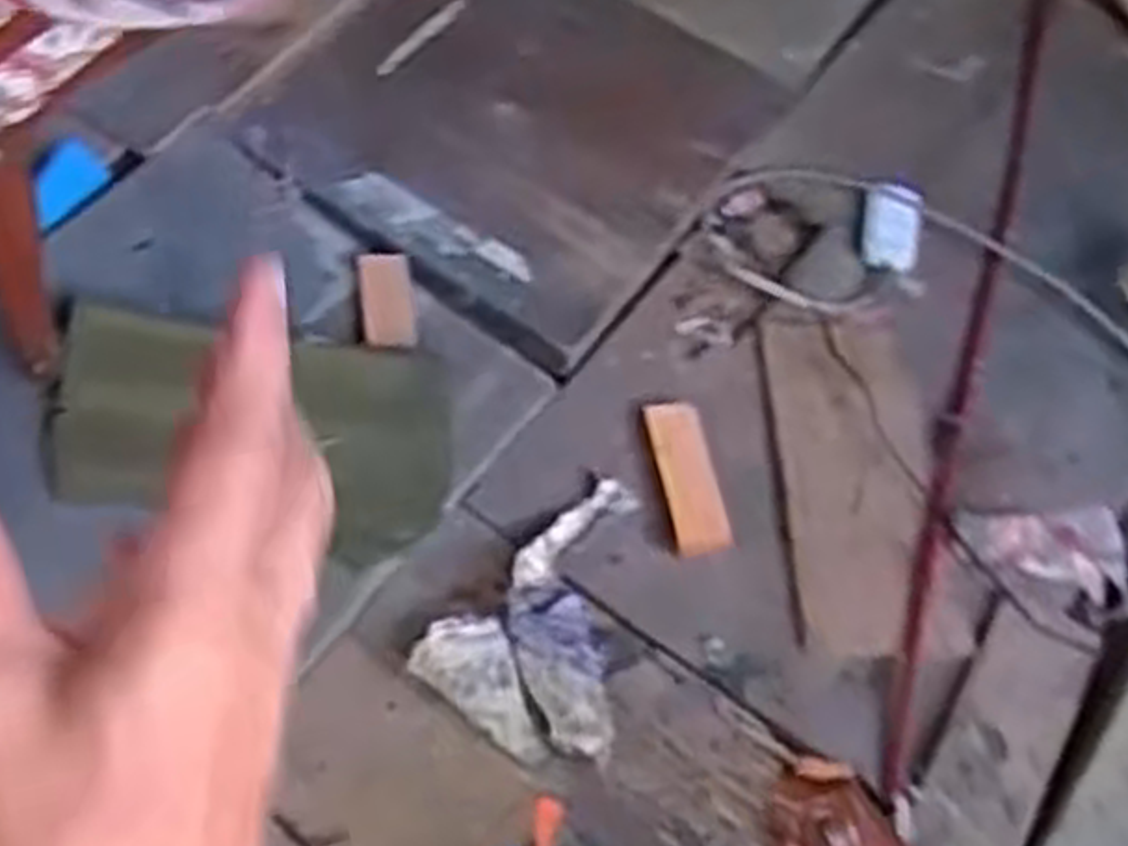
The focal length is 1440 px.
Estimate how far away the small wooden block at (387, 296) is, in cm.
165.5
